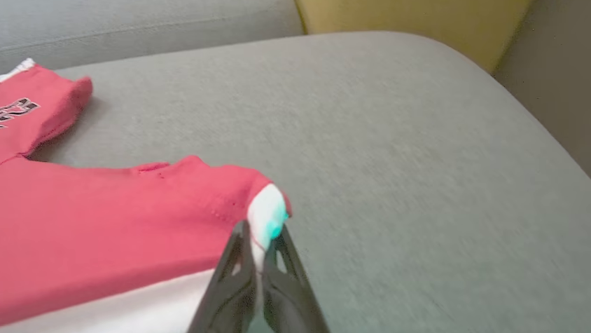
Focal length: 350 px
Estimate the camera's range to the point at 557,303.
A) 355 mm
B) 193 mm
B
what is distance of the point at 513,178 to the camera
A) 533 mm
B) 1119 mm
C) 254 mm
C
What's the distance to the point at 370,296 from the camera position?
A) 56 mm
B) 182 mm
C) 83 mm
D) 123 mm
B
Please tell me whether the point at 165,234 or the point at 526,104 is farther from the camera.
A) the point at 526,104
B) the point at 165,234
A
distance camera the point at 558,128
A) 299 mm
B) 538 mm
B
How far away does the point at 145,174 sit from the point where this was shot?
A) 110 mm
B) 203 mm
B
How far off is the point at 526,104 from the point at 558,128?
A) 89 mm
B) 129 mm
C) 61 mm
D) 188 mm
C
